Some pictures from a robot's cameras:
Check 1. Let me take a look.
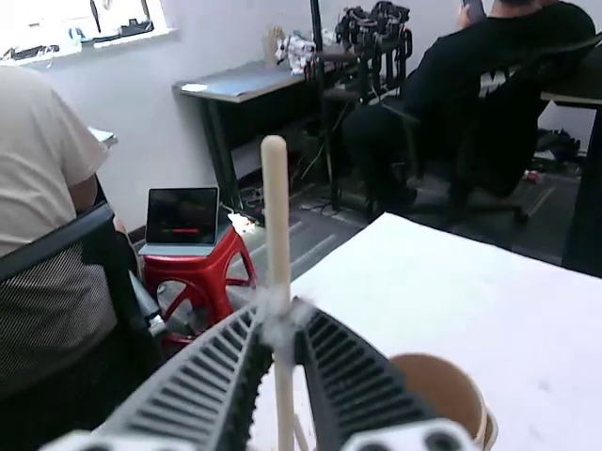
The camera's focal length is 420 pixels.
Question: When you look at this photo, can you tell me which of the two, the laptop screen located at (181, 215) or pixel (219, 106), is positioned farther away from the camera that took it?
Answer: pixel (219, 106)

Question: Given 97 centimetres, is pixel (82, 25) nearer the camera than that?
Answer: no

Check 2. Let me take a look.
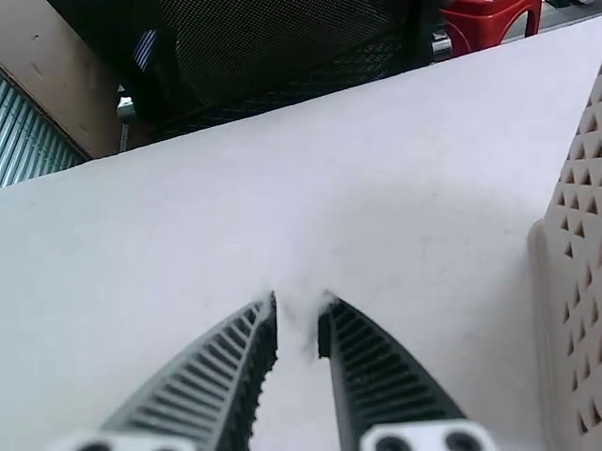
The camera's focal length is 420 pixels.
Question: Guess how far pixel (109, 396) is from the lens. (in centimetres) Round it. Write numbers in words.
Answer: twenty-five centimetres

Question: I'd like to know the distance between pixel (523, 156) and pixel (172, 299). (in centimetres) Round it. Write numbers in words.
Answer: twenty-six centimetres

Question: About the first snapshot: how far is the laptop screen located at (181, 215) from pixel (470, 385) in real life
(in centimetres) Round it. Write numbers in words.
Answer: one hundred twenty-nine centimetres

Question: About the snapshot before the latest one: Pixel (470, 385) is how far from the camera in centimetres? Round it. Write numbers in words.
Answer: twenty-six centimetres

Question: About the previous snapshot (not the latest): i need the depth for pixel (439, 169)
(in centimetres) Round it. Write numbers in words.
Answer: one hundred eighty-one centimetres

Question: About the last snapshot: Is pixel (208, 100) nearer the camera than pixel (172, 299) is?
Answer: no

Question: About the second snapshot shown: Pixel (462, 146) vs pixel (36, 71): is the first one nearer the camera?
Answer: yes

